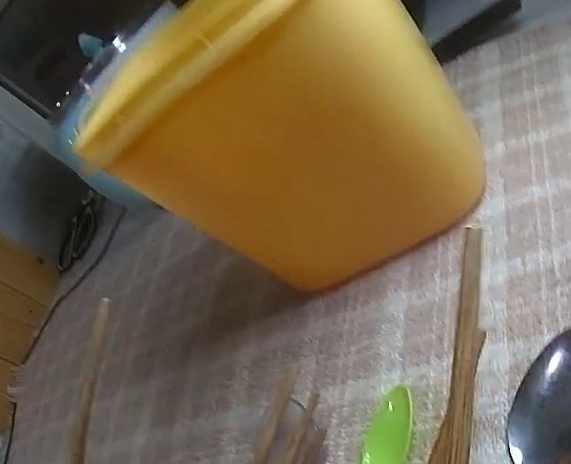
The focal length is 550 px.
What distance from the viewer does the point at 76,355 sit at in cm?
51.1

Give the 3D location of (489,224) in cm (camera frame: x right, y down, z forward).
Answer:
(8.9, -0.5, 23.2)

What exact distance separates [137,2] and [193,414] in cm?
54.5

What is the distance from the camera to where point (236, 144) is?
209mm

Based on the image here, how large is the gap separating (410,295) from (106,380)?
0.951ft

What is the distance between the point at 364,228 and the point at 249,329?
10.3 cm

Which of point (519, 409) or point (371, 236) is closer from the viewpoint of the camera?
point (519, 409)

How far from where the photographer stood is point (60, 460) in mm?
423

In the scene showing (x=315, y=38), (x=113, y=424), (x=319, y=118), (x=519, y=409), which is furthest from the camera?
(x=113, y=424)

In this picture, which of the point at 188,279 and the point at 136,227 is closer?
the point at 188,279

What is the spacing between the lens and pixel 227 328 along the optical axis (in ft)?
1.076

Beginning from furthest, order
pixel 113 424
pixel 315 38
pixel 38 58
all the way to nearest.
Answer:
pixel 38 58 → pixel 113 424 → pixel 315 38

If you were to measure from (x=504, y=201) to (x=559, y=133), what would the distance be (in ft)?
0.156

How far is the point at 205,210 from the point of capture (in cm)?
23.8

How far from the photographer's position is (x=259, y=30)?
172 mm

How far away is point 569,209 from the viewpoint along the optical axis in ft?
0.677

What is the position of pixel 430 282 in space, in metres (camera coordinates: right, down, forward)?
(0.064, 0.022, 0.234)

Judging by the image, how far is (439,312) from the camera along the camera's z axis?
0.722ft

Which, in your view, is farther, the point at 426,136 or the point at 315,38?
the point at 426,136

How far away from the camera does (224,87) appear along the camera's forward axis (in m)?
0.189

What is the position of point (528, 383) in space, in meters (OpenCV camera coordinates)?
(0.078, 0.047, 0.158)

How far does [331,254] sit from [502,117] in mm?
119

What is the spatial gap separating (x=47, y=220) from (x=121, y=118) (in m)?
0.636
